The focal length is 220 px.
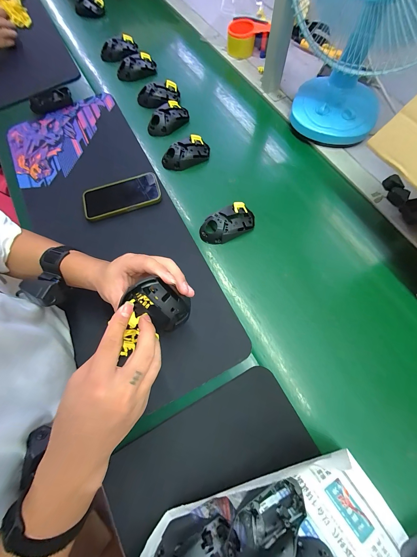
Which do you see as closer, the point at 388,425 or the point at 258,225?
the point at 388,425

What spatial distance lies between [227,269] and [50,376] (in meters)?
0.435

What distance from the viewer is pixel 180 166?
0.520 meters

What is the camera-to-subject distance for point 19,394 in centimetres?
24.9

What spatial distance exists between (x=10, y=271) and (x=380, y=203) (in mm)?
726

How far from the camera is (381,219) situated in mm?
484

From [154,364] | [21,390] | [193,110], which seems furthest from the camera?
[193,110]

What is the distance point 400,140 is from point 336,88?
0.317 meters

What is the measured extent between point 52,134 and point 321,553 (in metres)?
0.954

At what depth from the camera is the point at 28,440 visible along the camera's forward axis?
24.6 cm

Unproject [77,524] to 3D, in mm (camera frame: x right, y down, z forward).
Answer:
(-127, 239, 216)

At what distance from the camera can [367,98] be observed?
52.4 centimetres

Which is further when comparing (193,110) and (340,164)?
(193,110)

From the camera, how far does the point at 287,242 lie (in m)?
0.549

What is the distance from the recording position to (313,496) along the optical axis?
306mm

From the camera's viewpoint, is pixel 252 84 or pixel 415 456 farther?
pixel 252 84

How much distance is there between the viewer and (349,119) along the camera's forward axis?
20.02 inches

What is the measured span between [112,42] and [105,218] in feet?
1.933

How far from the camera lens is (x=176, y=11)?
2.494 feet

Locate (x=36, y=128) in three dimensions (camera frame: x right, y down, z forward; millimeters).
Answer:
(-456, -397, 588)

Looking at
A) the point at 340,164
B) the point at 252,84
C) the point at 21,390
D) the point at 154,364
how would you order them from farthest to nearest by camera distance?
the point at 252,84
the point at 340,164
the point at 21,390
the point at 154,364

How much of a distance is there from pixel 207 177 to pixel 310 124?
28.7 cm

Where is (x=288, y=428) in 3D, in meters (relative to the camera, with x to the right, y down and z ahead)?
(0.127, 0.239, 0.352)
